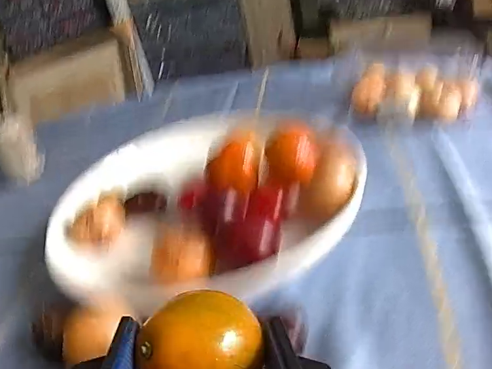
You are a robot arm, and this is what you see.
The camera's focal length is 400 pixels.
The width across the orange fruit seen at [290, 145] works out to 4 centimeters.
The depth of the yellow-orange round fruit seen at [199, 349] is 11 centimeters.
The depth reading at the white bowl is 41 centimeters.
